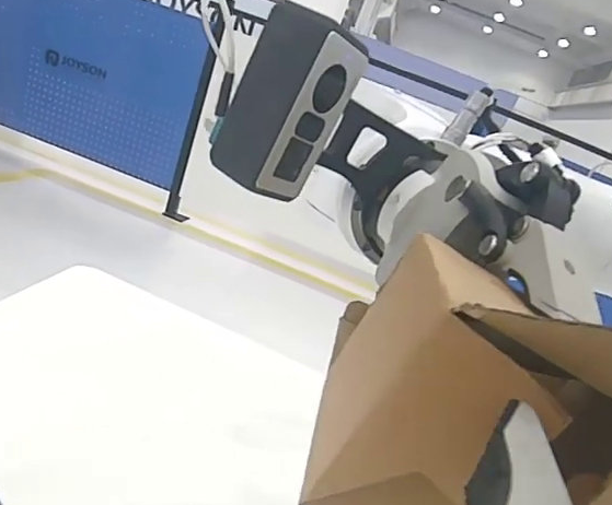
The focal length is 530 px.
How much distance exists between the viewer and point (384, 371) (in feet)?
0.487

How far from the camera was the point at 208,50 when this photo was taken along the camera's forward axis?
303.3cm

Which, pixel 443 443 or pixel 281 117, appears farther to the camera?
pixel 281 117

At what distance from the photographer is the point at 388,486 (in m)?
0.146

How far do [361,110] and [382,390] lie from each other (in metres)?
0.177

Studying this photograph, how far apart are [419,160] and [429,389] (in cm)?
18.4

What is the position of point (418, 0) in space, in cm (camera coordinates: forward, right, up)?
(657.9, 119.9, 269.2)

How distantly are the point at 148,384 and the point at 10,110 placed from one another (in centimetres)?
342.2

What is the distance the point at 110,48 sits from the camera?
311.0cm

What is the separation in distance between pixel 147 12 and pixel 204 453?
3.071m

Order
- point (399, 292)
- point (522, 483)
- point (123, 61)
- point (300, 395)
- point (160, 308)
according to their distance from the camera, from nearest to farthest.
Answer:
point (522, 483) < point (399, 292) < point (300, 395) < point (160, 308) < point (123, 61)

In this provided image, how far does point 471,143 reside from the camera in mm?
314

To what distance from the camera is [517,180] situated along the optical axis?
220 millimetres

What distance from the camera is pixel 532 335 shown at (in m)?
0.121

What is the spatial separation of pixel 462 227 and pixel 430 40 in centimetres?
693.9

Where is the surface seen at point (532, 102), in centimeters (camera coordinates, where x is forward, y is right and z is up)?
(646.1, 243.5, 158.2)

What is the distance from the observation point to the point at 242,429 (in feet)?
1.658

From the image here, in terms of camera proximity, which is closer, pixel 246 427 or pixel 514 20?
pixel 246 427

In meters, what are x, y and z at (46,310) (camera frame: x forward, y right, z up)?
(0.555, -0.287, -0.060)

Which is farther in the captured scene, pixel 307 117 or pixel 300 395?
pixel 300 395

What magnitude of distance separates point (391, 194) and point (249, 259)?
2830 millimetres

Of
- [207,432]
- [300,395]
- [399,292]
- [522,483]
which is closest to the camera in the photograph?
[522,483]

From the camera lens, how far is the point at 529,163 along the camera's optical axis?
0.722 feet
